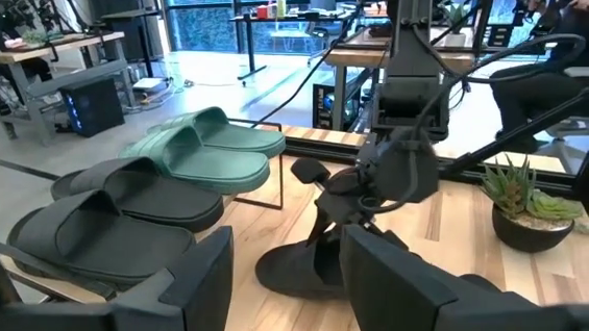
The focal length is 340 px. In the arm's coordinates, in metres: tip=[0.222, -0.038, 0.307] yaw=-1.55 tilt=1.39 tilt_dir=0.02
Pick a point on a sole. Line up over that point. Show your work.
Sole: at (302, 274)
Where the gripper would land: below the image
Offset right in the image ≈ 0.045 m
Offset up in the image ≈ 0.259 m
Image right, in the arm's axes = (cos(yaw), sin(yaw)) = (cos(-1.55), sin(-1.55)) = (0.021, -1.000)
Image up, in the arm's axes = (-sin(yaw), cos(yaw)) = (1.000, 0.021)
Move = offset right × image right + offset up × image up = 0.045 × (0.021, -1.000) + 0.259 × (1.000, 0.021) = (0.260, -0.040) m
Goal = tip + move = (0.222, -0.038) + (0.260, -0.040) = (0.482, -0.078) m
Length of the move = √(0.260² + (-0.040)²) = 0.263 m
Lined up before moving (within 0.02 m)? 0.263 ≥ 0.02, so no
